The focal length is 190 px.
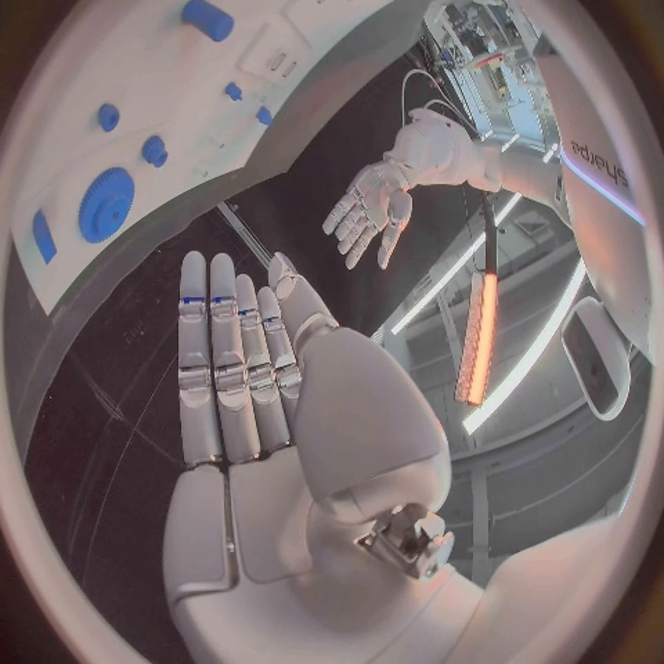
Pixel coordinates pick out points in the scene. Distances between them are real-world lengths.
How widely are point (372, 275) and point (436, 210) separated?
644 millimetres

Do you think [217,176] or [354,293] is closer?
[217,176]

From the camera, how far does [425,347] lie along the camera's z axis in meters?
3.036

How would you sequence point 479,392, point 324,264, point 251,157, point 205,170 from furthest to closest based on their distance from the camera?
1. point 324,264
2. point 479,392
3. point 251,157
4. point 205,170

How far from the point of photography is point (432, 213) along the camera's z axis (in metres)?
1.139

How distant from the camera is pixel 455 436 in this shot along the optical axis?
1.963 metres

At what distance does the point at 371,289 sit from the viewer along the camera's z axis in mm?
1327

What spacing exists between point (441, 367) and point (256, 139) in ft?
10.393

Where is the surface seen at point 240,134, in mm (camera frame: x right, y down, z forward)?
(-143, -266, 228)

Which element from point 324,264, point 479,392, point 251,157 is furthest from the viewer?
point 324,264

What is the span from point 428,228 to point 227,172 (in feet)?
4.444

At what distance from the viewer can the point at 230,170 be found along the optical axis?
11.92 inches

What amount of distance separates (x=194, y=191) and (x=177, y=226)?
0.228ft

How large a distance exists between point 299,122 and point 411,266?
1.169 metres

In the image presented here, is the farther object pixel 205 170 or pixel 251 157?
pixel 251 157

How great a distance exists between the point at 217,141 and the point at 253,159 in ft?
0.637

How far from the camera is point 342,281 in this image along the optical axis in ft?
4.179

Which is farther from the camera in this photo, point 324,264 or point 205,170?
point 324,264

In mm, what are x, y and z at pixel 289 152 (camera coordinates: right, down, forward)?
(-122, -496, 529)

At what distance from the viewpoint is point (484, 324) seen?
0.500m

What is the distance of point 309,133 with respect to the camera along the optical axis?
499 millimetres

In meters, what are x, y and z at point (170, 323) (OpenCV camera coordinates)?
(-0.596, -0.028, 0.578)

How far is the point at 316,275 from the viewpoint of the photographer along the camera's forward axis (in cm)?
123.6
